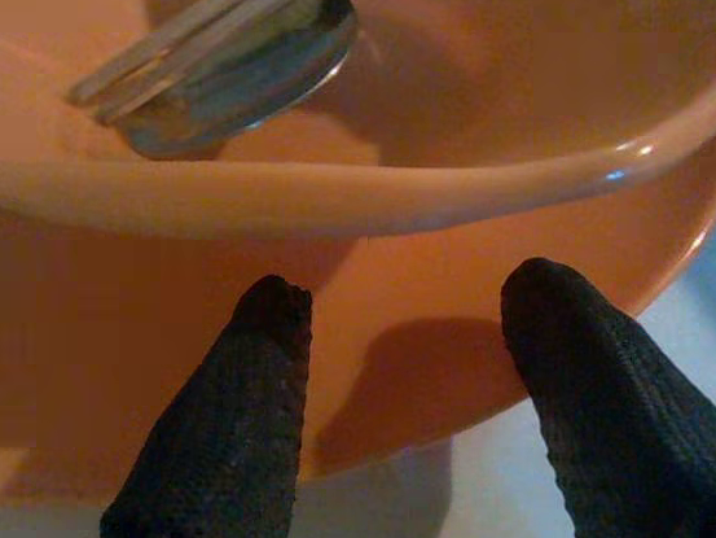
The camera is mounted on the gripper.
Seen from the camera, the spot at <663, 230> lies at a depth of 11 centimetres.
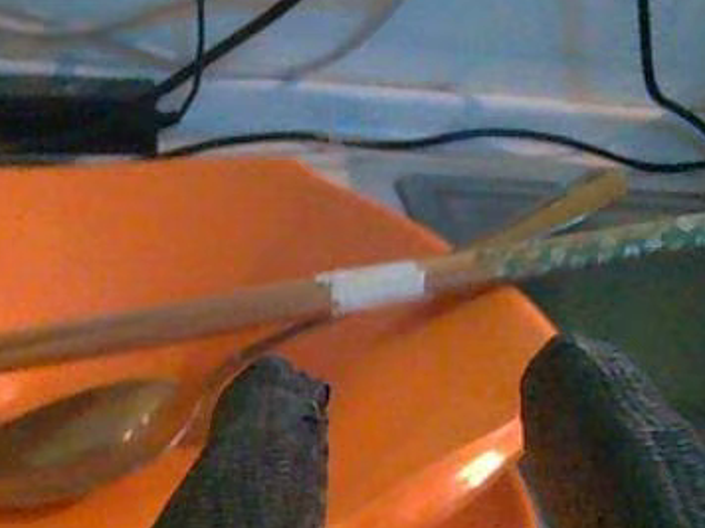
Seen from the camera, the spoon @ <62, 449> lies at a depth of 20 centimetres.
